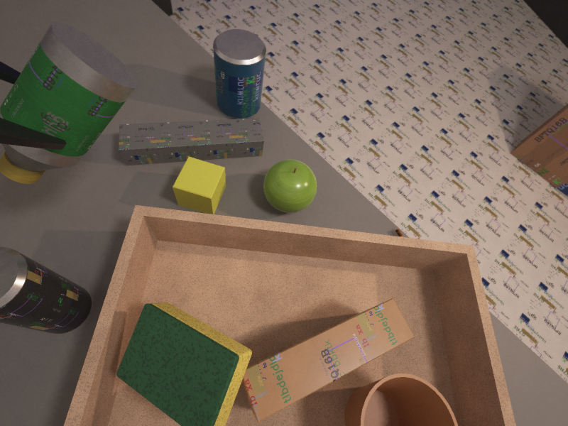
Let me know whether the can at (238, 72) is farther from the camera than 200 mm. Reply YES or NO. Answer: YES
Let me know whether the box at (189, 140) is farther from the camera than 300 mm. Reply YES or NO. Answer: YES
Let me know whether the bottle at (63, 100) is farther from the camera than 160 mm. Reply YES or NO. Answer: YES
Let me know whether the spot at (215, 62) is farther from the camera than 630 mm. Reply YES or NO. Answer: NO
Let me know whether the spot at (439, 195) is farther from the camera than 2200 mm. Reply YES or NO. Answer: NO
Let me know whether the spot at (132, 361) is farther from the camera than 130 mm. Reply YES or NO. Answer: YES
